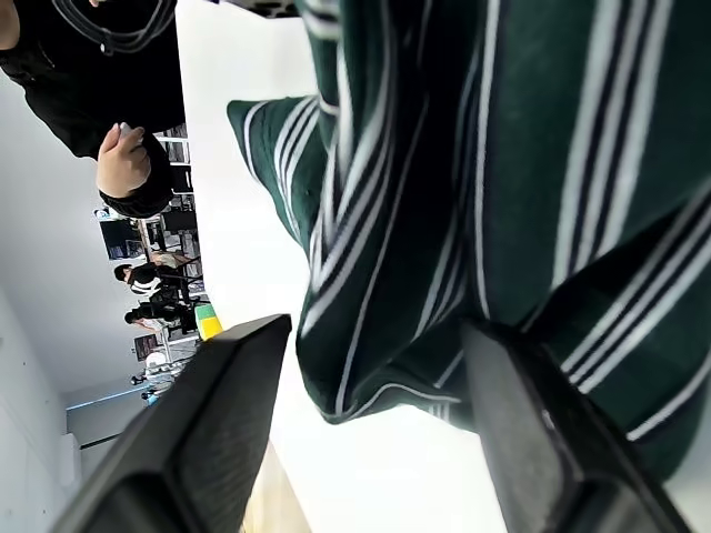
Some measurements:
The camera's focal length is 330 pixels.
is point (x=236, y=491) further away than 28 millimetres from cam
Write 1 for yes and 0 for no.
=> 1
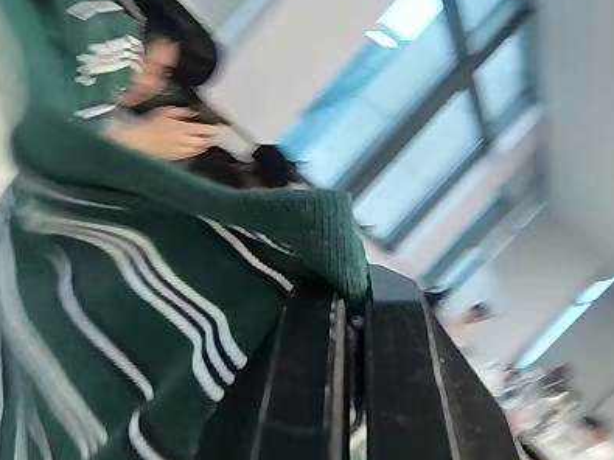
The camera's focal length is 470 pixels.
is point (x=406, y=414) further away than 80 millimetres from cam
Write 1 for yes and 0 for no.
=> 0
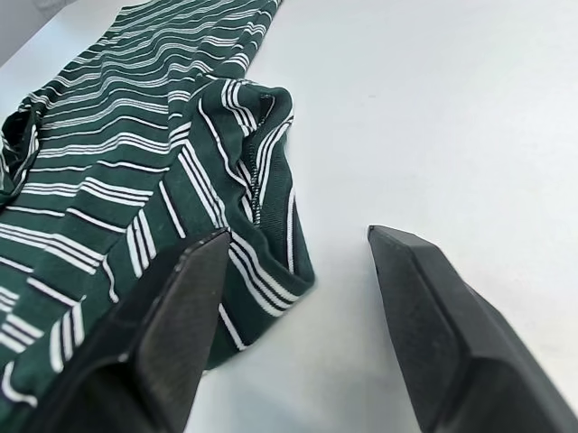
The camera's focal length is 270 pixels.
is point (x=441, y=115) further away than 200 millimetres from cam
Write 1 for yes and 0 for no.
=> 0
